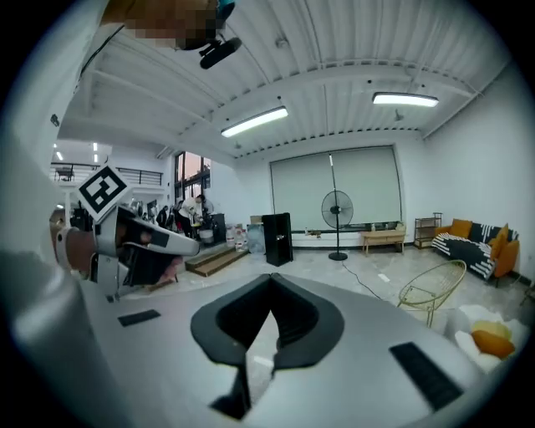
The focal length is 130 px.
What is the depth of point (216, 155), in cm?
326.4
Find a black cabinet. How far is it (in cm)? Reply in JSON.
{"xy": [276, 238], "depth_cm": 238.6}
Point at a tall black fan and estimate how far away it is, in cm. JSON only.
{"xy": [336, 210], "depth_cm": 246.1}
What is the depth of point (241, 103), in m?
1.61
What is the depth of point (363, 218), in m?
2.84
